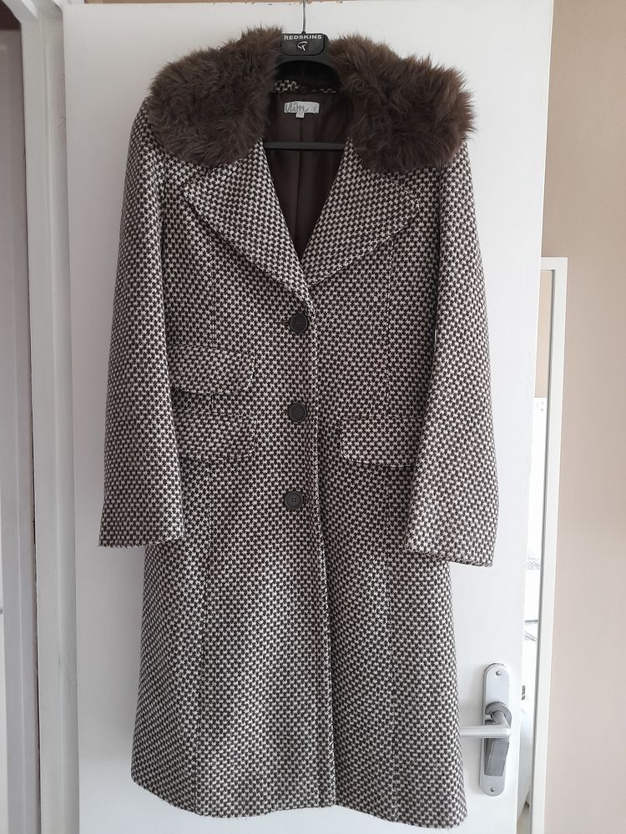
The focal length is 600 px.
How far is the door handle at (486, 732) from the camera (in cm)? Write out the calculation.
Endpoints: (500, 663), (484, 794)
Real size ≈ 20.5 cm
Size in pixels = √((500 - 484)² + (794 - 663)²) = 132 px
Distance from the camera = focal length × real size / size in pixels = 600 × 20.5 / 132 = 93.2 cm
